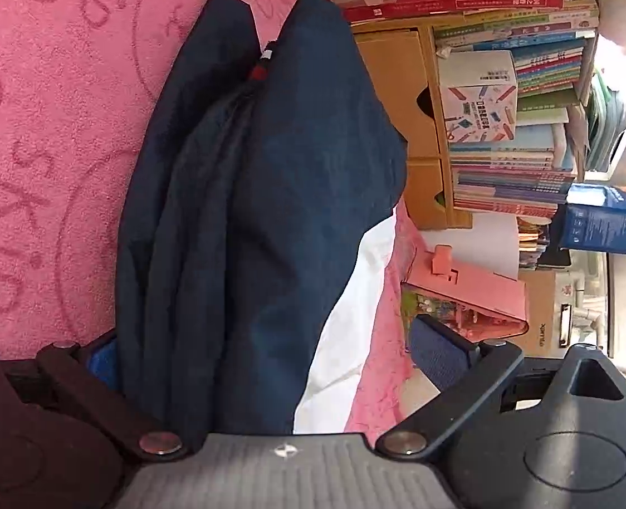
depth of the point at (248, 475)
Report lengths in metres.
0.057
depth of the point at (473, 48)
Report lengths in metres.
0.439
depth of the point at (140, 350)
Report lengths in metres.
0.126
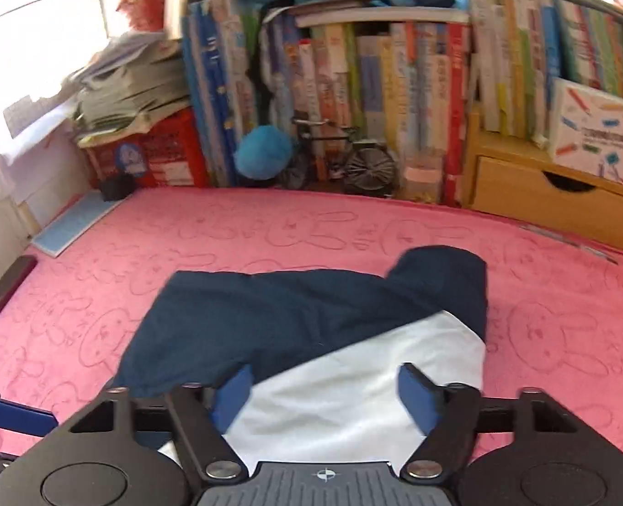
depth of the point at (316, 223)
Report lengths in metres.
0.403
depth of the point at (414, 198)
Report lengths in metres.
0.414
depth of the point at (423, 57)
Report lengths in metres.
0.334
